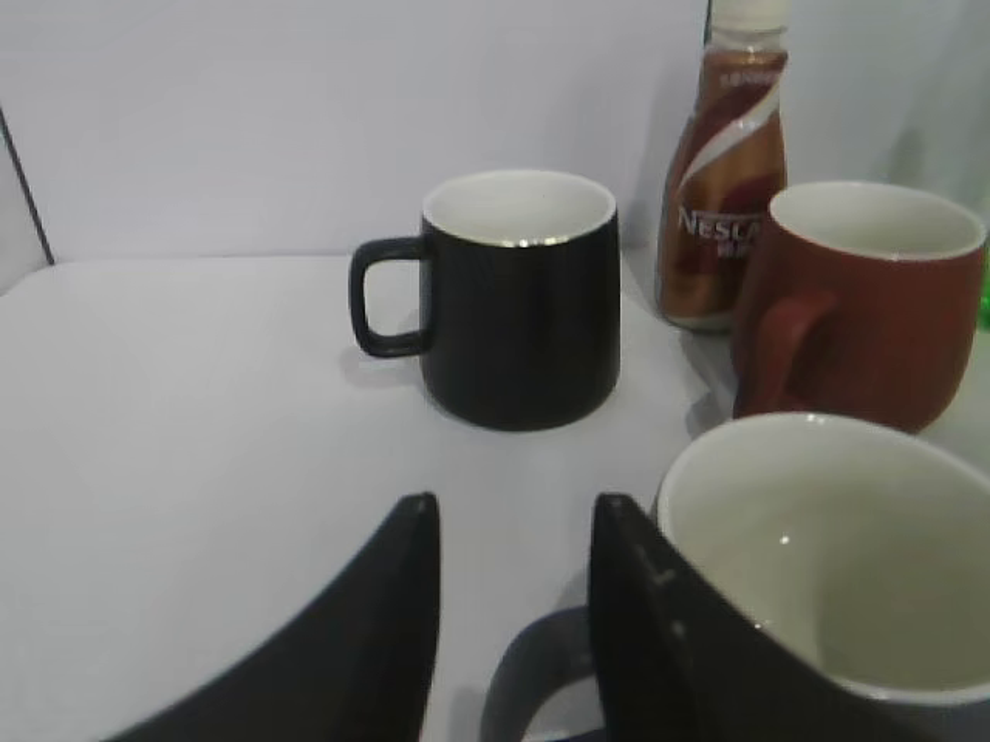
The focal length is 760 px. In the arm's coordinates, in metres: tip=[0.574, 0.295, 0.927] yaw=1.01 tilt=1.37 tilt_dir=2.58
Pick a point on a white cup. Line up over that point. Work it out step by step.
White cup: at (840, 529)
Where the gripper would land: (505, 740)
Gap right in the image: about 0.085 m
Gap up in the image: about 0.053 m
Image right, in the arm's axes = (cos(yaw), sin(yaw)) = (cos(1.01), sin(1.01)) = (0.532, 0.847)
Image up, in the arm's axes = (-sin(yaw), cos(yaw)) = (-0.847, 0.532)
Move = gap right * image right + gap up * image up = 0.085 * (0.532, 0.847) + 0.053 * (-0.847, 0.532) = (0.000, 0.100) m
New position = tip + move = (0.574, 0.295) + (0.000, 0.100) = (0.574, 0.395) m
Distance to move = sqrt(0.000^2 + 0.100^2) = 0.100 m
Lined up to begin with (within 0.02 m)? 0.100 >= 0.02, so no
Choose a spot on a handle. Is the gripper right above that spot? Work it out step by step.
Handle: at (399, 248)
Where the gripper would land: (505, 740)
Gap right in the image: about -0.042 m
Gap up in the image: about 0.195 m
Image right, in the arm's axes = (cos(yaw), sin(yaw)) = (cos(1.01), sin(1.01)) = (0.532, 0.847)
Image up, in the arm's axes = (-sin(yaw), cos(yaw)) = (-0.847, 0.532)
Move = gap right * image right + gap up * image up = -0.042 * (0.532, 0.847) + 0.195 * (-0.847, 0.532) = (-0.188, 0.068) m
New position = tip + move = (0.574, 0.295) + (-0.188, 0.068) = (0.386, 0.363) m
Distance to move = sqrt((-0.188)^2 + 0.068^2) = 0.200 m
Lined up (within 0.02 m)? 0.200 >= 0.02, so no
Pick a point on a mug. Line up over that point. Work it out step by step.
Mug: at (514, 343)
Where the gripper would land: (505, 740)
Gap right in the image: about 0.004 m
Gap up in the image: about 0.165 m
Image right, in the arm's axes = (cos(yaw), sin(yaw)) = (cos(1.01), sin(1.01)) = (0.532, 0.847)
Image up, in the arm's axes = (-sin(yaw), cos(yaw)) = (-0.847, 0.532)
Move = gap right * image right + gap up * image up = 0.004 * (0.532, 0.847) + 0.165 * (-0.847, 0.532) = (-0.138, 0.091) m
New position = tip + move = (0.574, 0.295) + (-0.138, 0.091) = (0.436, 0.386) m
Distance to move = sqrt((-0.138)^2 + 0.091^2) = 0.165 m
Lined up to begin with (within 0.02 m)? 0.165 >= 0.02, so no
